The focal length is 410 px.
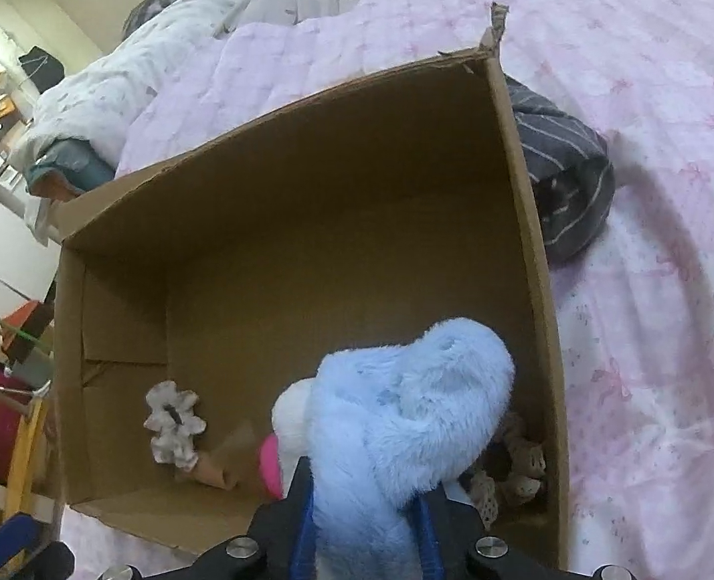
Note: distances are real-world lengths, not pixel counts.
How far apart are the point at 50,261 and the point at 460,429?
299.4 cm

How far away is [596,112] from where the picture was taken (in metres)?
0.28

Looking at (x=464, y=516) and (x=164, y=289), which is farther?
(x=164, y=289)

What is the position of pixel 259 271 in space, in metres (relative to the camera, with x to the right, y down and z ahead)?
(-0.067, -0.014, 0.278)

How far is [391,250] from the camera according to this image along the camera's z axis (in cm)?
23.9

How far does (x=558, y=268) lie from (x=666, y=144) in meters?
0.15

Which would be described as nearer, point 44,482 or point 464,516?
point 464,516

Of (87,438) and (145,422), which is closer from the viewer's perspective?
(87,438)

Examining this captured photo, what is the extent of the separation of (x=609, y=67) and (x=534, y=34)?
0.13 m

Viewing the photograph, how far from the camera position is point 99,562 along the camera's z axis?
249 mm

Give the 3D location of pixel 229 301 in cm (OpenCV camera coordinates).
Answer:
(-9.1, 0.6, 28.5)

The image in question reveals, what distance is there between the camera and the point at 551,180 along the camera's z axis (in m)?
0.22

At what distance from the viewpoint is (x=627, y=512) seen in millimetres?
133

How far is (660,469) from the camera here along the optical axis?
15.0 centimetres

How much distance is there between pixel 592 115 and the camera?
0.925 feet

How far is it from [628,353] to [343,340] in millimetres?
164

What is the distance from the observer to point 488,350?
0.358 feet
